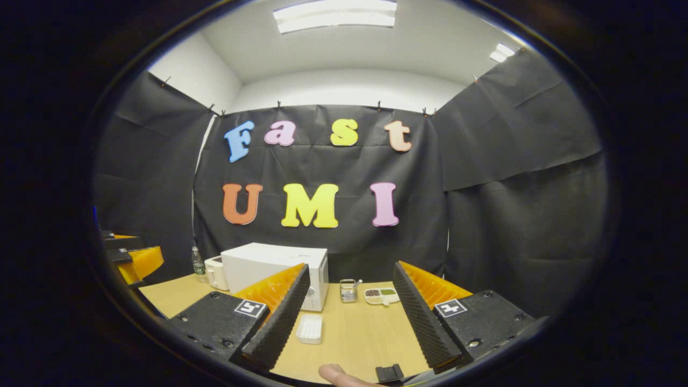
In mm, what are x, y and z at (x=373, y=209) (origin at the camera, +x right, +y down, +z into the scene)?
(162, 87, 1012)

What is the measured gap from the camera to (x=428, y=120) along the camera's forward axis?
110.4cm

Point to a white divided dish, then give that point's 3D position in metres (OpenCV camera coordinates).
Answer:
(382, 295), at (0.166, 0.516, 0.654)

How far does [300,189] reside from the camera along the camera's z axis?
1.023 meters

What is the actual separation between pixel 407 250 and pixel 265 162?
111.8 centimetres

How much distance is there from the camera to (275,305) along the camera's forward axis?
0.081 meters

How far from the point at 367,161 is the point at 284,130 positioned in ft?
2.070

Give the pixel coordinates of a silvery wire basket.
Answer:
[348, 291]

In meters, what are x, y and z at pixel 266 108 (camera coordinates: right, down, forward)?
(-0.609, -0.768, 1.047)

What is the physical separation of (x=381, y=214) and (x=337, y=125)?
74.3 cm

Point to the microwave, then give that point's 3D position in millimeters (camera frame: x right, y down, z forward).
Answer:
(272,269), at (-271, 301, 534)

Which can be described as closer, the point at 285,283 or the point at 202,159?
the point at 285,283

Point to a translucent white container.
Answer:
(310, 328)

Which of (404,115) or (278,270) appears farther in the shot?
(404,115)

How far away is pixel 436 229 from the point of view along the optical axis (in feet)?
3.144

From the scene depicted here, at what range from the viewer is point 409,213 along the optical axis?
3.324 ft

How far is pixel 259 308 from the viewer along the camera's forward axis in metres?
0.064

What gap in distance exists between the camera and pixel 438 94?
1.214 meters

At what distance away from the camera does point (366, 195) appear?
103.2cm

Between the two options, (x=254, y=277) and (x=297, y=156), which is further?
(x=297, y=156)

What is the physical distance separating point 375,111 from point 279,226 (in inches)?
44.90
